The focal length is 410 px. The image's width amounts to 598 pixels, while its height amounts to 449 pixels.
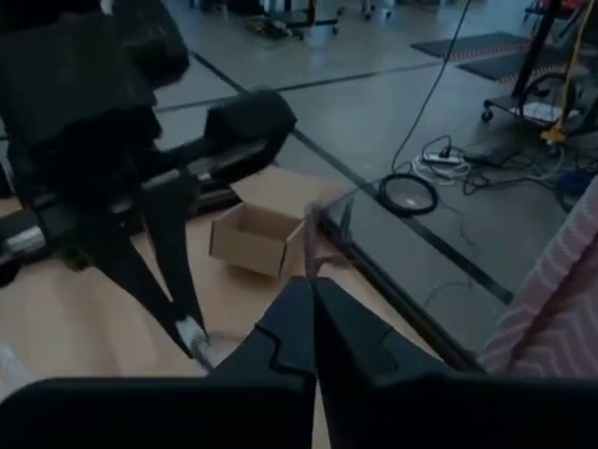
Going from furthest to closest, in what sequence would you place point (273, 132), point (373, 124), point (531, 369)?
point (373, 124) → point (531, 369) → point (273, 132)

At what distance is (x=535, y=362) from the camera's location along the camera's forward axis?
3.507ft

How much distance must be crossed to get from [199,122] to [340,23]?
9.418 ft

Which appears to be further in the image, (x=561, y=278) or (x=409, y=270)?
(x=409, y=270)

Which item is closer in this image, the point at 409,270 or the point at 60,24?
the point at 60,24

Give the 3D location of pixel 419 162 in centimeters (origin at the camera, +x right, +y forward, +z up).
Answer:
(66.3, 231.5, 34.3)

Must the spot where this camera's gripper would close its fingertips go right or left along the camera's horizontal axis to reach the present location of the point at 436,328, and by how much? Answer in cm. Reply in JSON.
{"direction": "right", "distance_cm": 16.7}

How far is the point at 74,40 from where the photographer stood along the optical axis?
0.12m

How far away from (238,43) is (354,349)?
4165 mm

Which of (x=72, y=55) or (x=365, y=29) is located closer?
(x=72, y=55)

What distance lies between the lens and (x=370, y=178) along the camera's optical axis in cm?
216.7

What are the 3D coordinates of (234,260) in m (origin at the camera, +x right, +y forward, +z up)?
(-0.086, 0.532, -0.047)

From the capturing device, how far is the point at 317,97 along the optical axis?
2960 mm

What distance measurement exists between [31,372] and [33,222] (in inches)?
13.86

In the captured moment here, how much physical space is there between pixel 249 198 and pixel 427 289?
3.795 ft

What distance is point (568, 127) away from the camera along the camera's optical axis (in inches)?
89.80

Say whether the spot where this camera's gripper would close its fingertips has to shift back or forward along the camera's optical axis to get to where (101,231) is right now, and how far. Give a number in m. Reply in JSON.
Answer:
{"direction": "forward", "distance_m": 0.057}

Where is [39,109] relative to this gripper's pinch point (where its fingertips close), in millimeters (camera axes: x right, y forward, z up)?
(-82, 9, 55)

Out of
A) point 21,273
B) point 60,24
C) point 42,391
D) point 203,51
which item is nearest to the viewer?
point 42,391

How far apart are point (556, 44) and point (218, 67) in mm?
2552

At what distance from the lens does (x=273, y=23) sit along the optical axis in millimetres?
4034

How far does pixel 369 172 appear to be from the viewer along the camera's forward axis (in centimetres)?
222.2

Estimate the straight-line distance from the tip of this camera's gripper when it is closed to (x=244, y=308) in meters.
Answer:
0.43

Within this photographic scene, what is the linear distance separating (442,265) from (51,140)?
173.0cm

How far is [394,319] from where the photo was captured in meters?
0.54

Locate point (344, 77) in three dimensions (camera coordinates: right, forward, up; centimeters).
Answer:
(35.9, 331.0, 118.1)

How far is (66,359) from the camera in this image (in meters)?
0.44
